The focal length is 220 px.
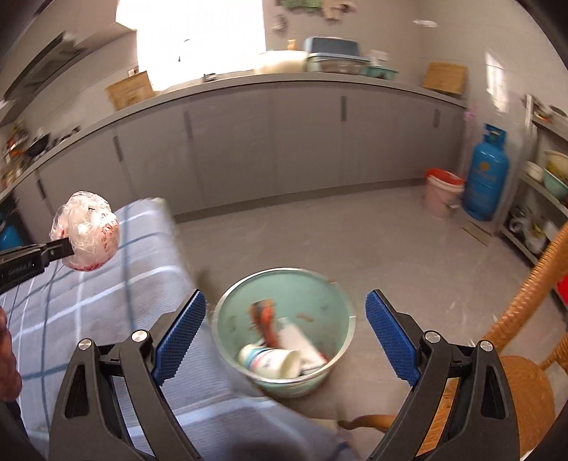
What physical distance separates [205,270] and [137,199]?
638 millimetres

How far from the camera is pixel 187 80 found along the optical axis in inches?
46.08

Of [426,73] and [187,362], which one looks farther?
[426,73]

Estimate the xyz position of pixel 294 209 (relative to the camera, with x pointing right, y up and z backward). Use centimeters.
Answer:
(6.1, 14.1, -129.5)

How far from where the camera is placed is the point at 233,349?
342 millimetres

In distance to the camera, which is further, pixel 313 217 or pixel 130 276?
pixel 313 217

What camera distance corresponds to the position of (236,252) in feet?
3.394

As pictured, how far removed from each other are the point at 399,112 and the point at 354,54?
54.2 centimetres

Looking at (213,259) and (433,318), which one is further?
(213,259)

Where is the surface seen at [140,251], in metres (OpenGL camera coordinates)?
(-0.239, -0.031, -0.308)

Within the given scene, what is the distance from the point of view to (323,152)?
3.878 ft

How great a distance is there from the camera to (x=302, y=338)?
1.251 feet

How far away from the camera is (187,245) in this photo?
1.099 m

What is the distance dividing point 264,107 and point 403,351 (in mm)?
1133

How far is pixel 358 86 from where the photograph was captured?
968 millimetres

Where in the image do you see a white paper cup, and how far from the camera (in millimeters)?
[273,361], 284 millimeters

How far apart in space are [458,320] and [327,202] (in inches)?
39.30

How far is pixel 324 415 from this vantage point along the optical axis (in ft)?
1.451
